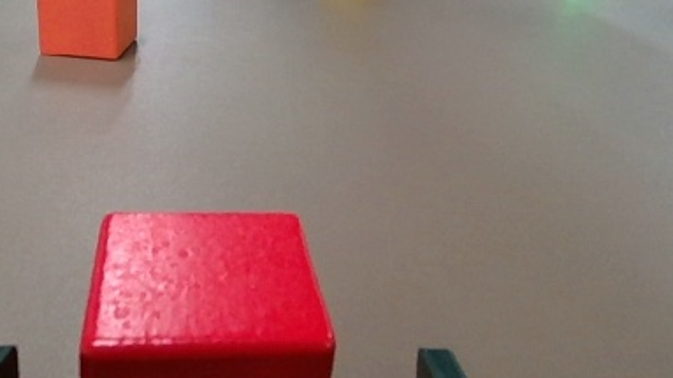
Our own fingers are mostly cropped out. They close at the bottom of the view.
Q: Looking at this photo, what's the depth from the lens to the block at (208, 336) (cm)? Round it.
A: 13
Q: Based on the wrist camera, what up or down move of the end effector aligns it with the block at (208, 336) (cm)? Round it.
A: up: 2
